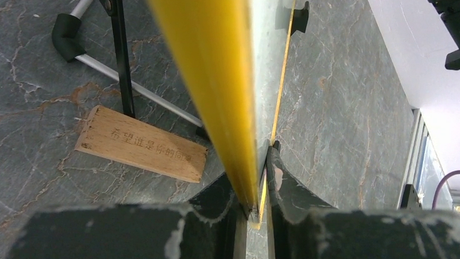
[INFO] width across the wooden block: 25 millimeters.
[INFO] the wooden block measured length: 74 millimeters.
